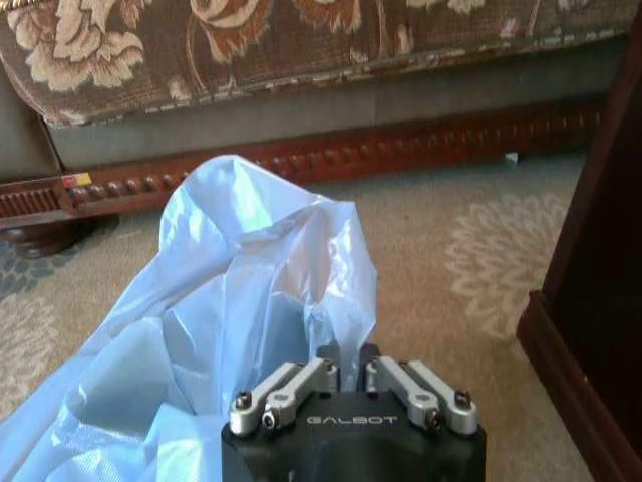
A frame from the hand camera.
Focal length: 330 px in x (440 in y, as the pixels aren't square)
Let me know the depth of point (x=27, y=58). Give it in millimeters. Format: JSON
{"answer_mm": 520}

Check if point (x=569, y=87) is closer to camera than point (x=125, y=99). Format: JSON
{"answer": false}

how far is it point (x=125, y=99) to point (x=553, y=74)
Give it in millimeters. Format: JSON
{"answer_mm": 852}

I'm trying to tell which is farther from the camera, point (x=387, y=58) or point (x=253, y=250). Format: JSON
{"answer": "point (x=387, y=58)"}

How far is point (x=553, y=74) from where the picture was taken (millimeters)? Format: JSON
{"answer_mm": 699}

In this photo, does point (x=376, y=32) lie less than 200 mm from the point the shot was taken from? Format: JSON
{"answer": false}

